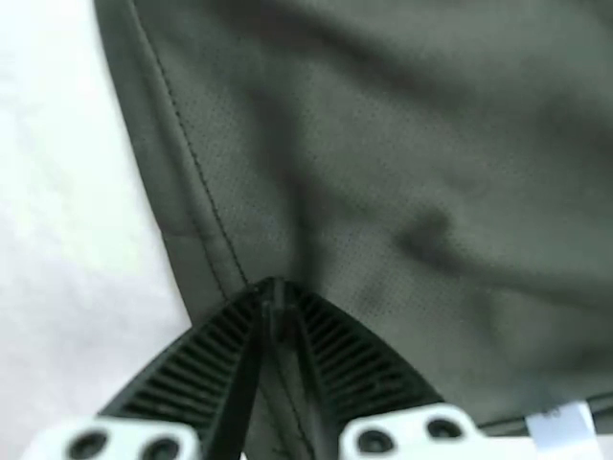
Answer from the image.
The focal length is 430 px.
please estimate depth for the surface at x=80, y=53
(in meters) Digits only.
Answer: 0.121
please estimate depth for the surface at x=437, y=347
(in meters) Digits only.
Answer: 0.130
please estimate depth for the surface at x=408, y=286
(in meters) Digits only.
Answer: 0.128
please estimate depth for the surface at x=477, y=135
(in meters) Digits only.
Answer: 0.122
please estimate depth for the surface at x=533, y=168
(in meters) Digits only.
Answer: 0.124
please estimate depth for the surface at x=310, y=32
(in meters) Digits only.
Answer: 0.115
